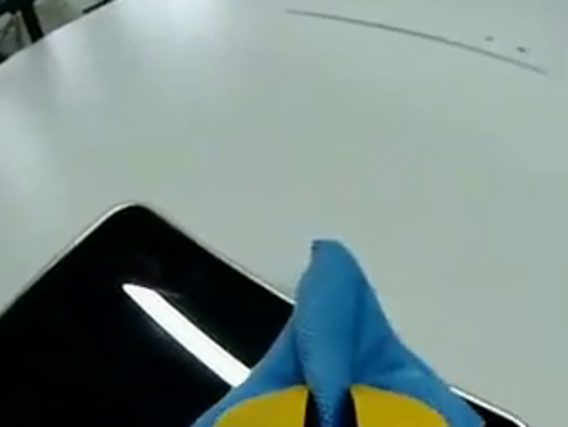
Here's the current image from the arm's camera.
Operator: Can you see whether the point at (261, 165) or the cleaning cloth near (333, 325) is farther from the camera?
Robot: point at (261, 165)
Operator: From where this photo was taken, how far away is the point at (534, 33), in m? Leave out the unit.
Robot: 0.338
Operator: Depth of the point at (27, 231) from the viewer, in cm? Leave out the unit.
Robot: 21.6
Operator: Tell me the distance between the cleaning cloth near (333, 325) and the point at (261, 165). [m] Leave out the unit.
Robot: 0.124
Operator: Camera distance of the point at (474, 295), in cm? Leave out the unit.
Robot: 15.0
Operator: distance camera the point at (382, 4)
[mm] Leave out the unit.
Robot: 411
